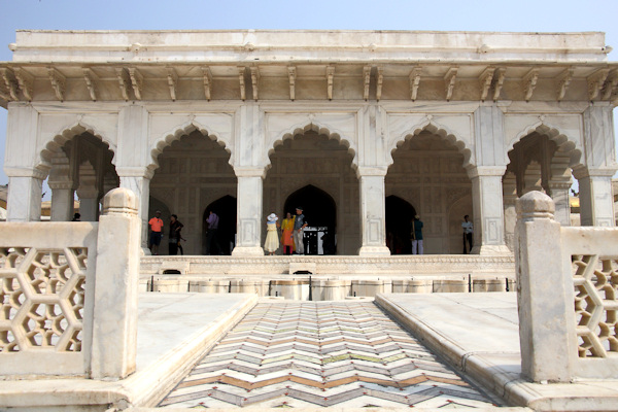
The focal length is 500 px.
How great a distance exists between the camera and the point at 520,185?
484 inches

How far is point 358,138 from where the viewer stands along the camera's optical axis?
30.6 feet

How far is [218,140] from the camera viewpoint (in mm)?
9328

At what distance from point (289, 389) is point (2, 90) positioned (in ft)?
31.1

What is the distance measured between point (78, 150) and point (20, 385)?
10.8 m

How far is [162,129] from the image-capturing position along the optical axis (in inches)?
368

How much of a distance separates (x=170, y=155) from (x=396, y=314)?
400 inches

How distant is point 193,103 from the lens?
9.33 meters

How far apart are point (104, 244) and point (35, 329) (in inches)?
16.8

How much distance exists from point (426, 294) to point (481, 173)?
14.5 ft

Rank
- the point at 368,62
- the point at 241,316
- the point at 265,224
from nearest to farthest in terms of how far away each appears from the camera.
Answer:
the point at 241,316, the point at 368,62, the point at 265,224

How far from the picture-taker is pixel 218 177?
1300 centimetres

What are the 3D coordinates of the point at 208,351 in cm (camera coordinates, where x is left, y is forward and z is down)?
(56, 276, 81)

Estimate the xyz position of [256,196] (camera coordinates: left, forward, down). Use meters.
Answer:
(0.96, 9.12, -0.18)

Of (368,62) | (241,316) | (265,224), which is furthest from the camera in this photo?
(265,224)

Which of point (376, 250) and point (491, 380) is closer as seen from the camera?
point (491, 380)

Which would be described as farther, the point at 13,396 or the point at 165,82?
the point at 165,82

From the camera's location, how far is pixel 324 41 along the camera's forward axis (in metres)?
9.53

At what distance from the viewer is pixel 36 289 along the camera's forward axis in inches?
78.8

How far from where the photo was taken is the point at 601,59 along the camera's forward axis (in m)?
9.32

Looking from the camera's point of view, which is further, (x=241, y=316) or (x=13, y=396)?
(x=241, y=316)

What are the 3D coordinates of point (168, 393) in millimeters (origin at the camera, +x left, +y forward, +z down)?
(566, 1999, 757)

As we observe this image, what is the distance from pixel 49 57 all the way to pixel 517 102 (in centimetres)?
887
